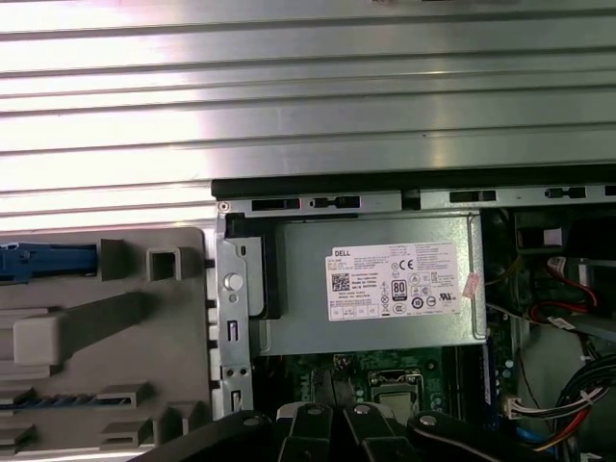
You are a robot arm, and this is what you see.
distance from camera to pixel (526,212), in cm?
approximately 22.6cm
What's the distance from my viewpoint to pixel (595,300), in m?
approximately 0.291m
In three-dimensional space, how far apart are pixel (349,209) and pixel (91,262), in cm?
approximately 24.0cm
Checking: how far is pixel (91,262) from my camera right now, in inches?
approximately 12.8in
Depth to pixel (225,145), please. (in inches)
approximately 15.0in
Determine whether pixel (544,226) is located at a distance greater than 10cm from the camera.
yes
